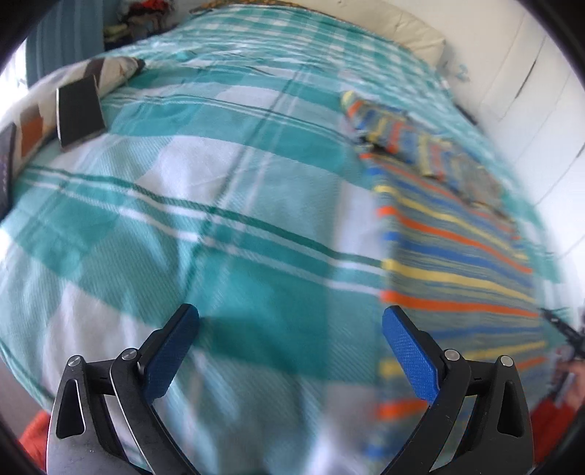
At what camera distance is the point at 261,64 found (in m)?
0.366

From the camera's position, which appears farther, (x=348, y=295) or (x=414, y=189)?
(x=414, y=189)

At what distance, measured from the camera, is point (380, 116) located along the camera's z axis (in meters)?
0.316

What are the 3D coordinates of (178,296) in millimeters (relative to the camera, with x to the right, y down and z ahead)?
(-59, 30, 109)

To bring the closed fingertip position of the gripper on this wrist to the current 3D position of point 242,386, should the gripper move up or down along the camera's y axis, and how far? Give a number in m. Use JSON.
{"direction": "down", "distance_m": 0.035}

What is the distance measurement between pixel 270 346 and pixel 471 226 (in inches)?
10.99

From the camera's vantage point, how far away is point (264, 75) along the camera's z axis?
0.315 m

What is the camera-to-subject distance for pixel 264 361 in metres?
0.101

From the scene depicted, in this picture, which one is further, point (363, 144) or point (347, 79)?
point (347, 79)

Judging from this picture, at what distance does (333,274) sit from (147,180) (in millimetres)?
161

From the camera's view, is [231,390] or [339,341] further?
[339,341]

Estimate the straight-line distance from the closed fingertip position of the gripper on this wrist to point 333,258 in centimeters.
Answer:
4.4

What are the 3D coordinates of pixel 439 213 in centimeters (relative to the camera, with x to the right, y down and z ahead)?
(16.9, -3.2, 21.1)

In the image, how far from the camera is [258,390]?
91 millimetres

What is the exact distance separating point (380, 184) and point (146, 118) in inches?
10.90

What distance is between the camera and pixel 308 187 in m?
0.181

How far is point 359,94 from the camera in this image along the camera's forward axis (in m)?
0.363

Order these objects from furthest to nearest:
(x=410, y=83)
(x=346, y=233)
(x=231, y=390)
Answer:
(x=410, y=83) → (x=346, y=233) → (x=231, y=390)

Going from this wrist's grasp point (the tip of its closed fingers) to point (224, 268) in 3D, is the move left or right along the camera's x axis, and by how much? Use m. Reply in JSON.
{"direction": "left", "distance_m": 0.037}

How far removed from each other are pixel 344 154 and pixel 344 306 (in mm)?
162

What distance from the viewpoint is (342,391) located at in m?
0.100

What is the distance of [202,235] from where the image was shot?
13.6cm

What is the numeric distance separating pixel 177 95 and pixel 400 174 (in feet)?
1.008

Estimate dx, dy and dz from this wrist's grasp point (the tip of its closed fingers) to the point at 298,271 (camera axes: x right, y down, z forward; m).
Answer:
(0.006, -0.016, 0.008)

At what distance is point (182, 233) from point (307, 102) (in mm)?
263

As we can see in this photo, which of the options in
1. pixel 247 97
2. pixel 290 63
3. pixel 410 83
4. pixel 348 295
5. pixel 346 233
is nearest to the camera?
pixel 348 295

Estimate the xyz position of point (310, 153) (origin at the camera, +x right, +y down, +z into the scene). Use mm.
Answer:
(21, -86, 207)
